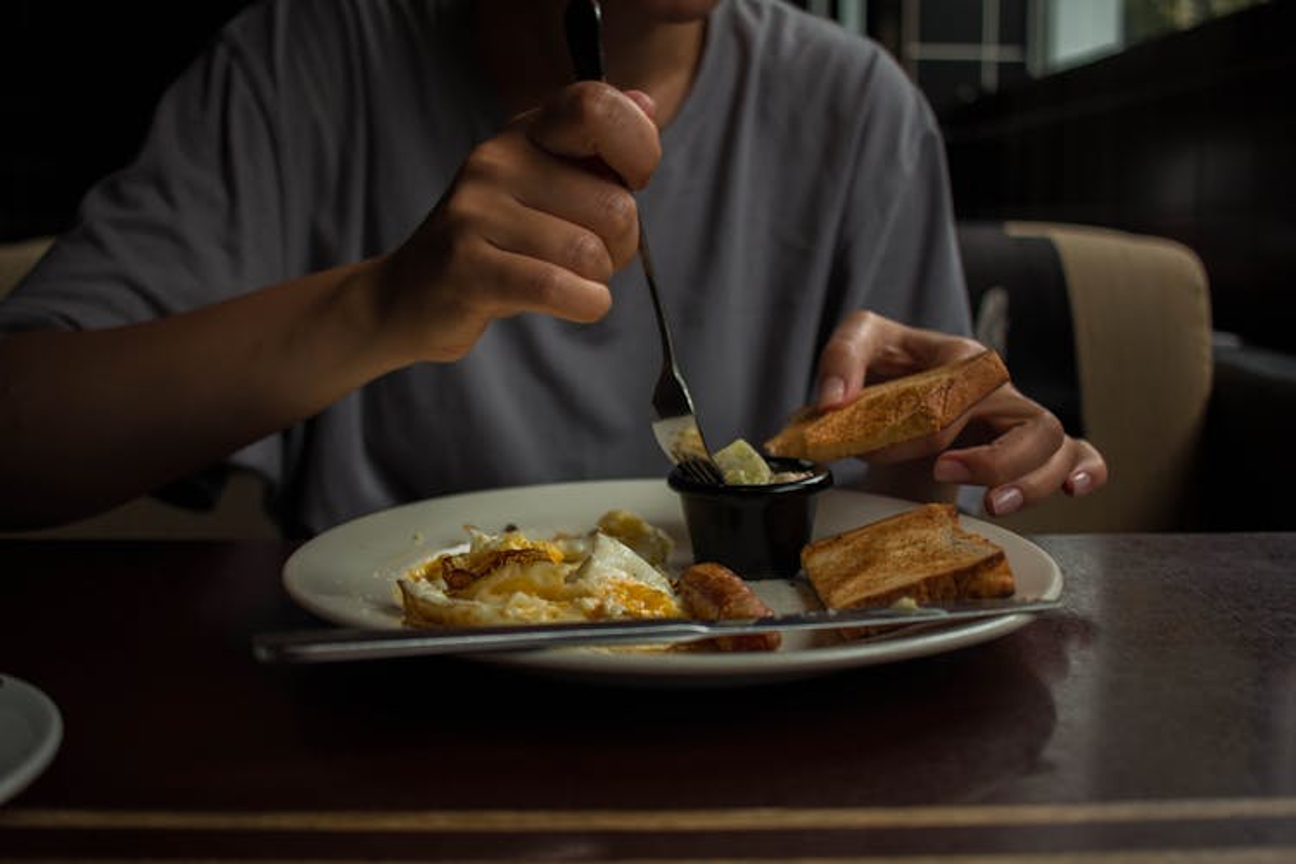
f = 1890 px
width of the piece of sausage at pixel <726, 603> = 2 cm
less depth (the knife at pixel <598, 633> vs the slice of toast at pixel <892, 412>) = The knife
the knife at pixel <598, 633> length estimate = 21 cm
depth to the piece of sausage at pixel <726, 603> = 54 cm
Distance (the knife at pixel <598, 633>, the slice of toast at pixel <892, 412>) = 22 cm
